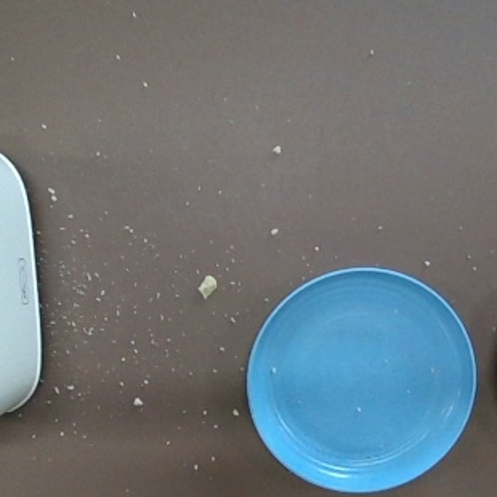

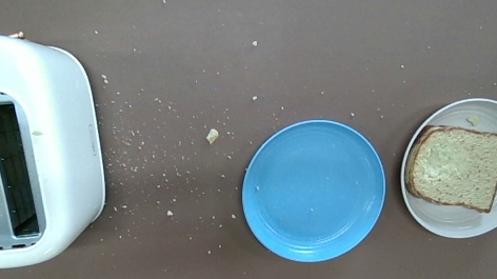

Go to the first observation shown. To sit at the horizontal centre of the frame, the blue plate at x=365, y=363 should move left.
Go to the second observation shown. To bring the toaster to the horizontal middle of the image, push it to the right.
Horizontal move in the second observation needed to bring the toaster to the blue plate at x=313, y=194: right.
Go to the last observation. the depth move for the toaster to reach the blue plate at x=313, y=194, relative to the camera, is farther
